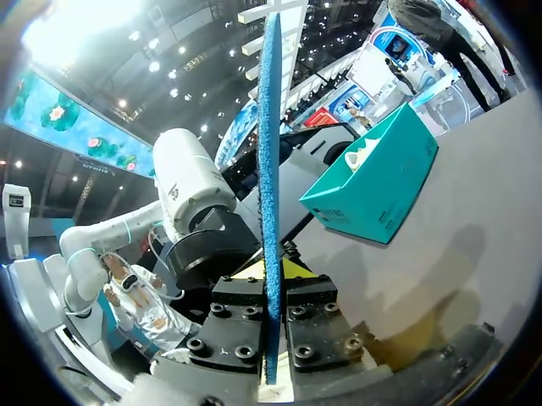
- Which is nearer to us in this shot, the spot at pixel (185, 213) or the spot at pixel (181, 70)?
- the spot at pixel (185, 213)
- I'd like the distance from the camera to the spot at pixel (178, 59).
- 3.54m
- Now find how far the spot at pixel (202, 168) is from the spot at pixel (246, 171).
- 2.56m
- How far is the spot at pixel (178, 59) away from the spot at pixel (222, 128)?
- 3.43m
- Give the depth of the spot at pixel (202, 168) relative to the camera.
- 0.23m
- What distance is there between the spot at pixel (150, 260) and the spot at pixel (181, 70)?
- 5.16m
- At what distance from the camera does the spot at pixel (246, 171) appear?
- 2.74m
